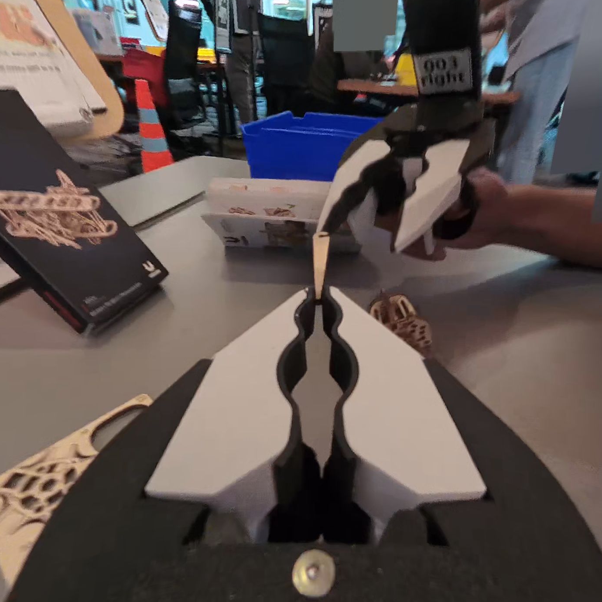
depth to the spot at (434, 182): 212 millimeters.
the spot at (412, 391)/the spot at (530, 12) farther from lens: The spot at (530, 12).
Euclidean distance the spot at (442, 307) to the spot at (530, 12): 1510 millimeters.
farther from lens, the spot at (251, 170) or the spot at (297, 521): The spot at (251, 170).
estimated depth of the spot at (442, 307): 327 millimeters.
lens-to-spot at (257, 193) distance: 357 millimeters.
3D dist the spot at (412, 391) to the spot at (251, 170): 537 millimeters.
